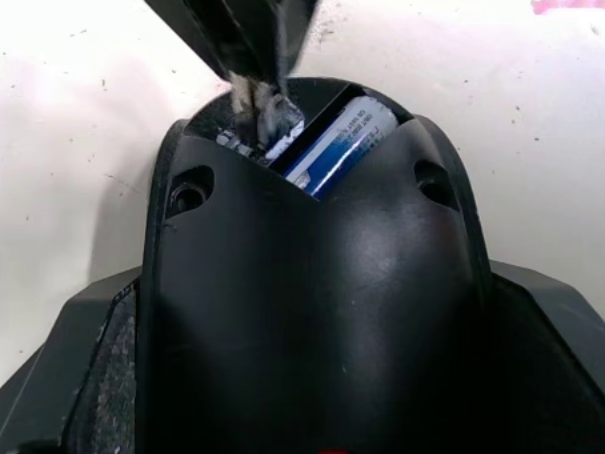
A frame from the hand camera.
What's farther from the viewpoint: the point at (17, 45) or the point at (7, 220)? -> the point at (17, 45)
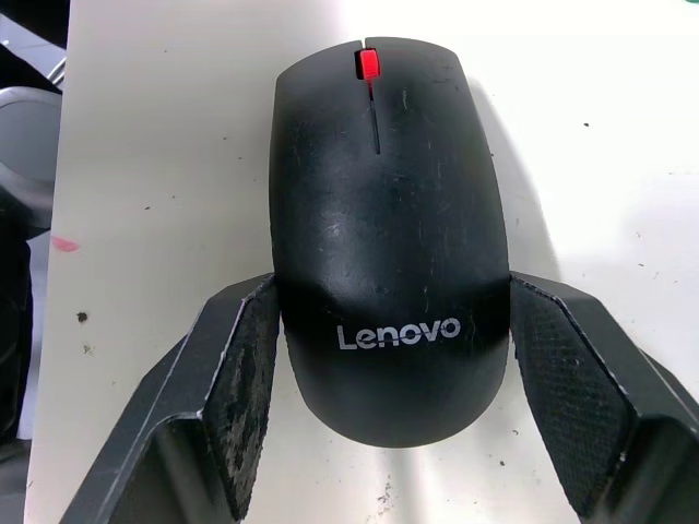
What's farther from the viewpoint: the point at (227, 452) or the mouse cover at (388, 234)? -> the mouse cover at (388, 234)
